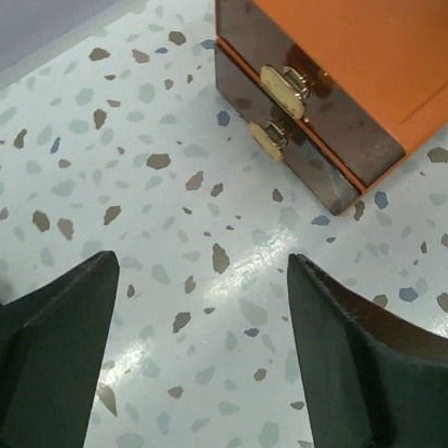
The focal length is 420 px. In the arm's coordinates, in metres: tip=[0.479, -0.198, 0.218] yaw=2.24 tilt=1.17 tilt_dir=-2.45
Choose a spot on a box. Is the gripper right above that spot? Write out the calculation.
Box: pixel (380, 27)
Spot straight below the gripper: (219, 303)
Gap right in the picture ≈ 0.097 m
Gap up in the picture ≈ 0.145 m
Picture right, in the arm's axes = (cos(yaw), sin(yaw)) = (cos(2.24), sin(2.24)) = (-0.620, 0.784)
Picture up, in the arm's axes = (-sin(yaw), cos(yaw)) = (-0.784, -0.620)
Move = gap right × picture right + gap up × picture up = 0.097 × (-0.620, 0.784) + 0.145 × (-0.784, -0.620) = (-0.174, -0.014) m
Target = tip + move = (0.479, -0.198) + (-0.174, -0.014) = (0.305, -0.212) m
Distance to move = √((-0.174)² + (-0.014)²) = 0.175 m
Lined up (within 0.02 m)? 0.175 ≥ 0.02, so no
